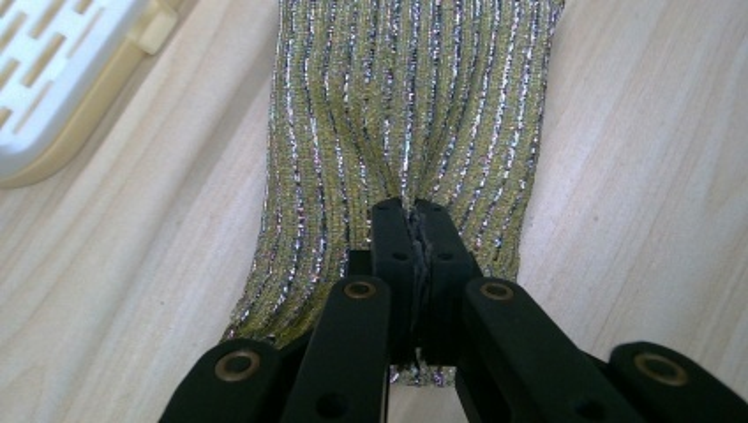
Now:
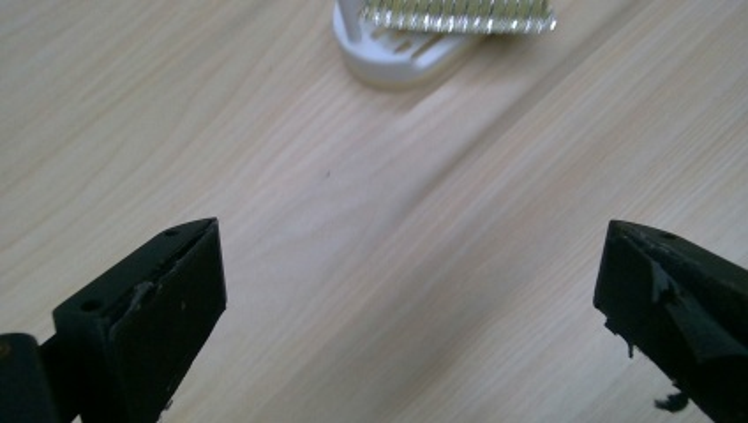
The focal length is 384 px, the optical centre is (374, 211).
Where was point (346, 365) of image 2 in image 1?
out of view
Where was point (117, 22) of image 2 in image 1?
out of view
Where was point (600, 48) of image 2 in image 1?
[291, 38]
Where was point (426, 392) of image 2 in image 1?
out of view
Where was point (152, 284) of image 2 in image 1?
on the gripper
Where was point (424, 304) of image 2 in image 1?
out of view
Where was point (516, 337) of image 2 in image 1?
out of view
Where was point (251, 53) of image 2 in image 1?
out of view
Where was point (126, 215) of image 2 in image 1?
out of view
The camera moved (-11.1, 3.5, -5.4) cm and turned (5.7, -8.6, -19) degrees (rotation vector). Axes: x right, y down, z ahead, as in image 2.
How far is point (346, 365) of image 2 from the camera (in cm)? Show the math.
Same point in image 1: out of view, so can't triangulate
Depth ≈ 18.1 cm
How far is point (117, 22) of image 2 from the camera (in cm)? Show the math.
Same point in image 1: out of view, so can't triangulate
Depth ≈ 26.1 cm
